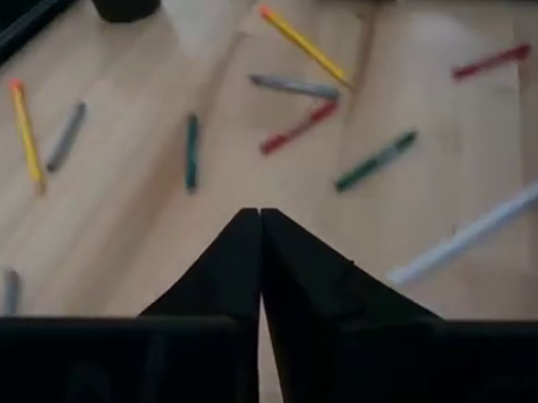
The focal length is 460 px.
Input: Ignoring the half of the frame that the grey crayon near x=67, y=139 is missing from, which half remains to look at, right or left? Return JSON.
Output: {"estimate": "left"}
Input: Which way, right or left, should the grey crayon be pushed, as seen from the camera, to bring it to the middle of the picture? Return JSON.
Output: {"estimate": "right"}
